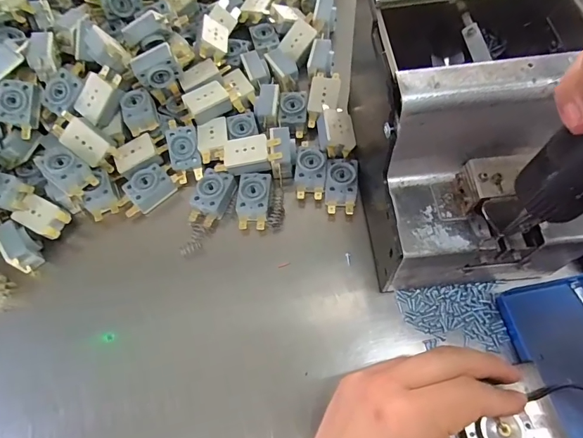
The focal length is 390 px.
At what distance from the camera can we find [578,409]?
0.255 metres

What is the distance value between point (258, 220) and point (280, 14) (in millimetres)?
226

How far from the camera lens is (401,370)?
21.4 cm

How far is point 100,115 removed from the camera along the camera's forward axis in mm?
349

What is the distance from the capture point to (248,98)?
1.227 ft

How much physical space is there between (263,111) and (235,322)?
0.186 m

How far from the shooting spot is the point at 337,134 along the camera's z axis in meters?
0.335

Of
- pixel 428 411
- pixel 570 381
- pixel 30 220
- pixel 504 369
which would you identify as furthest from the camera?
pixel 30 220

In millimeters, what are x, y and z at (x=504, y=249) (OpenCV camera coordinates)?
(126, 18, 234)

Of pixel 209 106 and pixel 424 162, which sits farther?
pixel 209 106

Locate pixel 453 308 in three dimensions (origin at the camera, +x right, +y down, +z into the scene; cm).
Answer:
(11.9, 6.5, 28.9)

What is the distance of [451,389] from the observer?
7.95 inches

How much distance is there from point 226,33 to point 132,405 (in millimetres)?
340

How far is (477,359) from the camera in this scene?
22.3cm

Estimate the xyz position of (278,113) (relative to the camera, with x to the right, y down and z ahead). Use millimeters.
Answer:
(-12, -98, 364)

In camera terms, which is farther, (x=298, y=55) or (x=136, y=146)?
(x=298, y=55)

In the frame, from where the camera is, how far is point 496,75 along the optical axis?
0.656 feet

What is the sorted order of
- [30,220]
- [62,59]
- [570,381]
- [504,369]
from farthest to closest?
[62,59]
[30,220]
[570,381]
[504,369]

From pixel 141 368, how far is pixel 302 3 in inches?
15.28

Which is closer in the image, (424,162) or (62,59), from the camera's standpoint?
(424,162)

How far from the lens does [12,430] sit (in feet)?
0.897

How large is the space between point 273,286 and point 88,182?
0.176 meters

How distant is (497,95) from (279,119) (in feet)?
0.663
